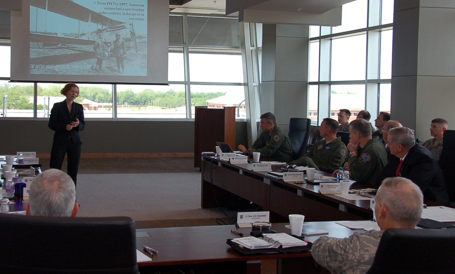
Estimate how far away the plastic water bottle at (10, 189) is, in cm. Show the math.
Edge pixels: (10, 177), (10, 198)
Actual span: about 15.1 cm
Span in pixels = 198 - 177 = 21 px
Focal length: about 450 px
Distance from the camera = focal length * actual span / span in pixels = 450 * 15.1 / 21 = 323.6 cm
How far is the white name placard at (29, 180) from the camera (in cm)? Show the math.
Edge pixels: (22, 178), (35, 178)
Actual span: about 9.4 cm
Span in pixels = 35 - 22 = 13 px
Distance from the camera = focal length * actual span / span in pixels = 450 * 9.4 / 13 = 325.4 cm
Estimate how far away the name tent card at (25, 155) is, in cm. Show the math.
Edge pixels: (16, 154), (36, 154)
Actual span: about 21.2 cm
Span in pixels = 36 - 16 = 20 px
Distance from the camera = focal length * actual span / span in pixels = 450 * 21.2 / 20 = 477.0 cm
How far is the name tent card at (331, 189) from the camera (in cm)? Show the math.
Edge pixels: (319, 188), (340, 188)
Actual span: about 16.2 cm
Span in pixels = 340 - 319 = 21 px
Distance from the camera = focal length * actual span / span in pixels = 450 * 16.2 / 21 = 347.1 cm
